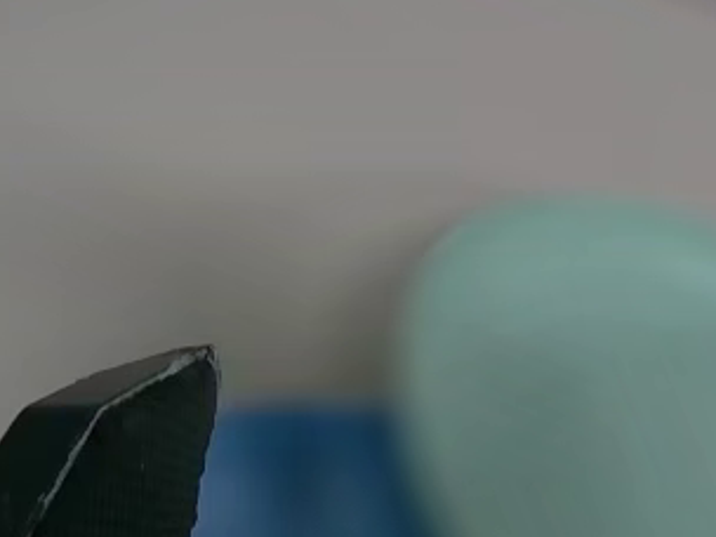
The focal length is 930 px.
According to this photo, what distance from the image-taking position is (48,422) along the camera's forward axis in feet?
0.253

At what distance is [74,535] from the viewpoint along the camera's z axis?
70 millimetres

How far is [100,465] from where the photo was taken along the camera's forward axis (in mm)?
75

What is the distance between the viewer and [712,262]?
26.5 cm

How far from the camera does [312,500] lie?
0.178m

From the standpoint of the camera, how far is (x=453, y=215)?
0.256 metres

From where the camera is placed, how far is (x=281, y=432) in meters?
0.186

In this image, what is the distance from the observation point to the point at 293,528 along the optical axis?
0.568 ft

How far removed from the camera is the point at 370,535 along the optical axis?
175 mm
